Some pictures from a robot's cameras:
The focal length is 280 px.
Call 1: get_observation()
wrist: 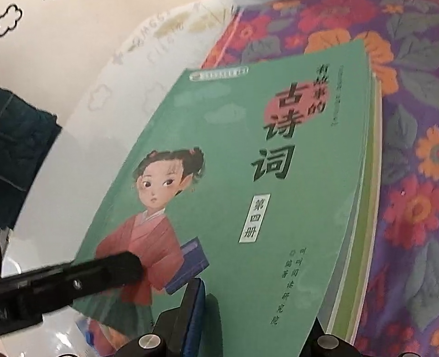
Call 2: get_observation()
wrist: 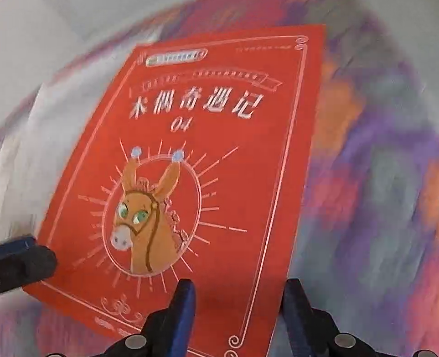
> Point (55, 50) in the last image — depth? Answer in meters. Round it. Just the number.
0.38
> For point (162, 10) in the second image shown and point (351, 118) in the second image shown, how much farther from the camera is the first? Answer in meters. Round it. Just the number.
0.14
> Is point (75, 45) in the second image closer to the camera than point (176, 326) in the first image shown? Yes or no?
No.
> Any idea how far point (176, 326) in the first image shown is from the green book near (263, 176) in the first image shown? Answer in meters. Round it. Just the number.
0.09
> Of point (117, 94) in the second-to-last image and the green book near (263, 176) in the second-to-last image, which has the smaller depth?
green book near (263, 176) in the second-to-last image
